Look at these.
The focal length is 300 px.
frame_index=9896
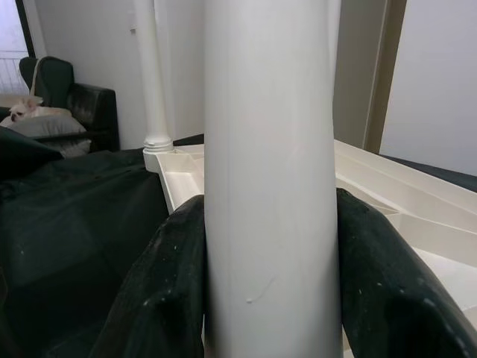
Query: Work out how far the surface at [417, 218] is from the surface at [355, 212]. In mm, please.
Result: Around 270 mm
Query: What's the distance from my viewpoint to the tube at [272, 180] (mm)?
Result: Around 68 mm
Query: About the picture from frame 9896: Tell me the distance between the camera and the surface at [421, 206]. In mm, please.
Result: Around 338 mm
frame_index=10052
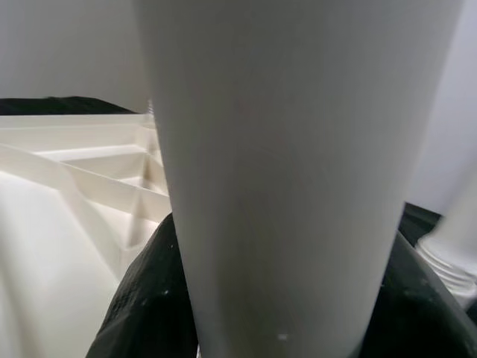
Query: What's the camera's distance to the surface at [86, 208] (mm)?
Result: Around 258 mm
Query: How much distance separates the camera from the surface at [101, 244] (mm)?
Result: Around 223 mm
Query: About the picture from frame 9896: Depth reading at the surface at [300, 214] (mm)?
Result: Around 68 mm
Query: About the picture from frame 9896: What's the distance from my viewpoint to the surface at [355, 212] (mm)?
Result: Around 71 mm
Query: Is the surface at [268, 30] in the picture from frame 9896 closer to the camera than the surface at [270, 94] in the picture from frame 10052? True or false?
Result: False
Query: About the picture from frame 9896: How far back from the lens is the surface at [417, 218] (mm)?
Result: Around 294 mm
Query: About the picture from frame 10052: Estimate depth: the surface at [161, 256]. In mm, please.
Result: Around 61 mm
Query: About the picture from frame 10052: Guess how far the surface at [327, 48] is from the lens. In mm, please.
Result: Around 42 mm
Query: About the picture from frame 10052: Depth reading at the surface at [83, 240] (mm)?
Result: Around 228 mm
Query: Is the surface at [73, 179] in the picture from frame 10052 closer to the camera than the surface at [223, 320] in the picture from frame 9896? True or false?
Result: False
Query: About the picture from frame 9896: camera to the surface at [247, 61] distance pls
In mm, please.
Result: Around 70 mm
